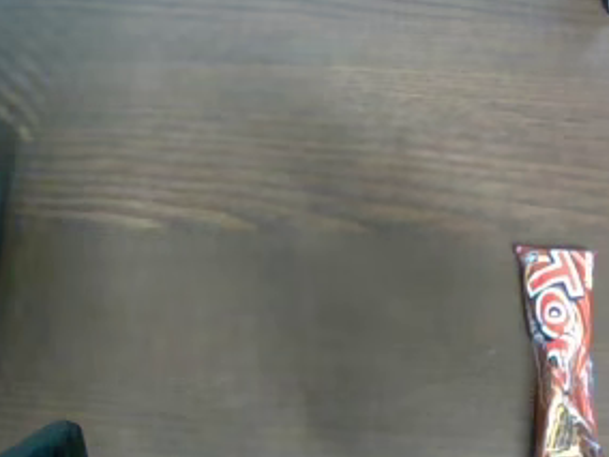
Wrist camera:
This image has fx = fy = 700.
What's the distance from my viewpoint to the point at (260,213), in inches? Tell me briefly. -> The distance from the camera to the point at (260,213) is 18.6in.
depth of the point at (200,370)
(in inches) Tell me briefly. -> The camera is separated from the point at (200,370) by 16.7in.
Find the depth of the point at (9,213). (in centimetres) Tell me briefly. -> In this image, the depth of the point at (9,213) is roughly 48.5cm.
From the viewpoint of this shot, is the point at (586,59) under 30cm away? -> no
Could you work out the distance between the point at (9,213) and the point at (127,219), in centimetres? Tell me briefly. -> The straight-line distance between the point at (9,213) and the point at (127,219) is 8.0cm.
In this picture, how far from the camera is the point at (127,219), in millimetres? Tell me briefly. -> Relative to the camera, the point at (127,219) sits at a depth of 477mm.
